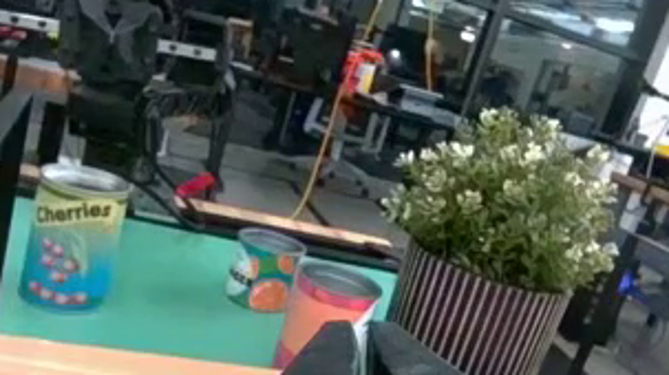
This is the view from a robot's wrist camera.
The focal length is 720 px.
Of point x=175, y=36 and point x=100, y=371, the one in front from the camera's view is point x=100, y=371.
Comparing how far point x=215, y=285 and point x=504, y=148 are from the camera, the farther is point x=215, y=285.
Point x=460, y=98 appears at a camera distance of 199.3 inches.
